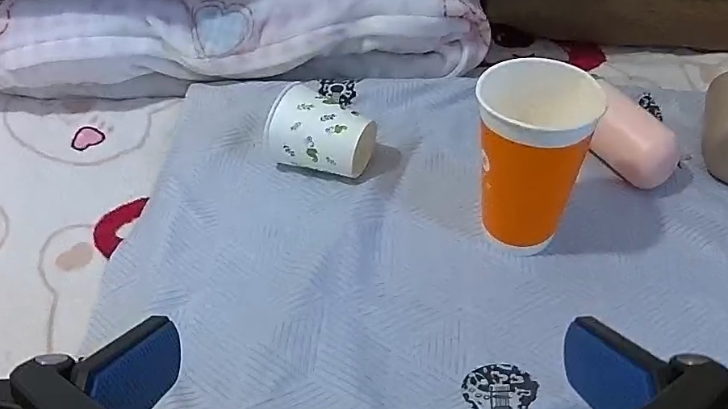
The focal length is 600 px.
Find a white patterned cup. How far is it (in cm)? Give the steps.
Position in the image: (320, 140)
Edges: (266, 119), (375, 140)
Size in pixels = sqrt((375 - 266)^2 + (140 - 119)^2) = 111 px
Physical size ≈ 9.3 cm
Distance from the camera = focal length * physical size / size in pixels = 600 * 9.3 / 111 = 50.3 cm
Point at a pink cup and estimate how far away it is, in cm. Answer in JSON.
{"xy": [633, 144], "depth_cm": 47.4}
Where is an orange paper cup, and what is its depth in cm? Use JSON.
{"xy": [533, 160], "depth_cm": 37.7}
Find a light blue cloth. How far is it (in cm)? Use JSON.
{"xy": [359, 298], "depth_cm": 42.3}
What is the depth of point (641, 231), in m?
0.46
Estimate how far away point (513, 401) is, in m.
0.36
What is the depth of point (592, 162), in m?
0.52
